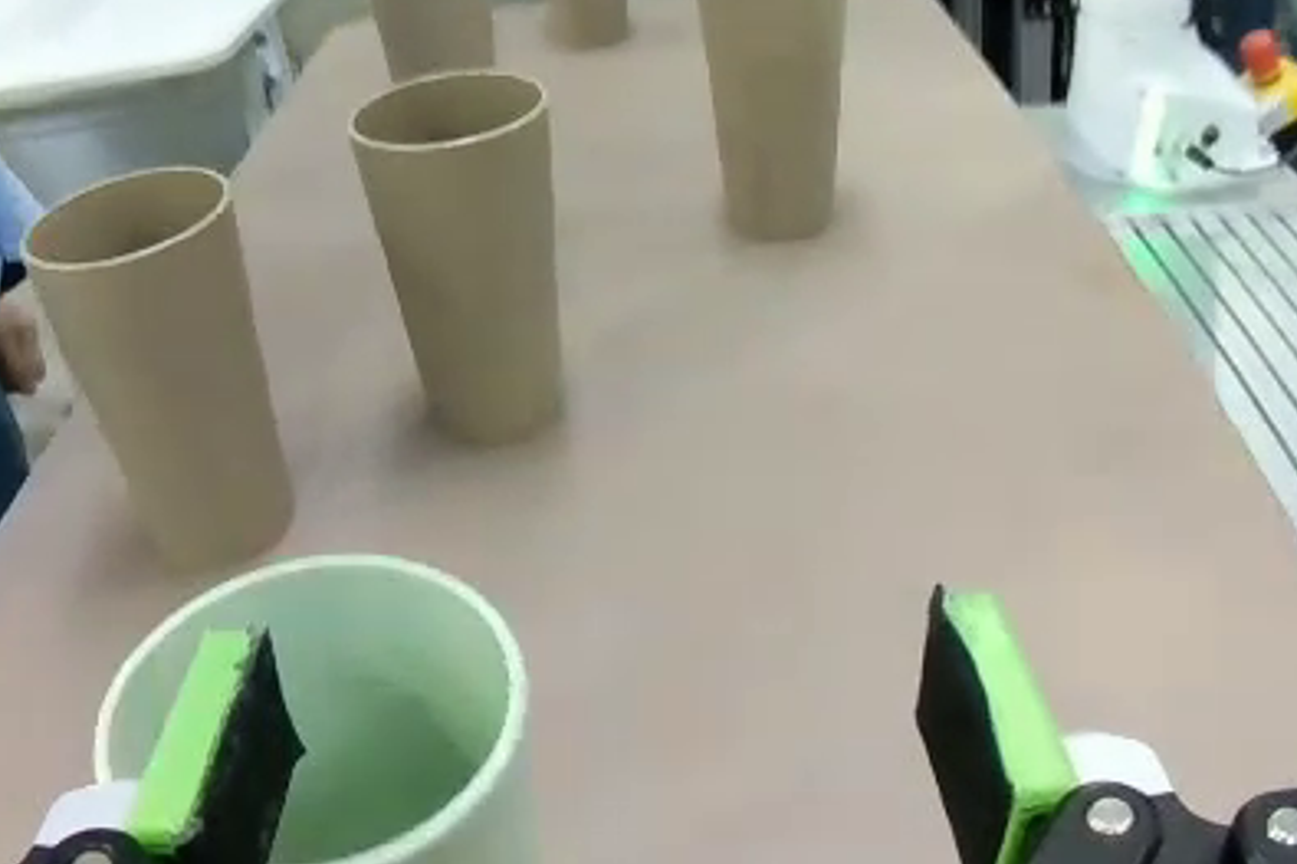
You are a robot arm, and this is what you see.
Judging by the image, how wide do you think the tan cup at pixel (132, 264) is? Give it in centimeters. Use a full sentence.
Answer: In reality, the tan cup at pixel (132, 264) is 7.5 cm wide.
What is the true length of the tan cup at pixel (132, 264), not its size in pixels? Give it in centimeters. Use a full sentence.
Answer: The real-world length of the tan cup at pixel (132, 264) comes to approximately 17.1 cm.
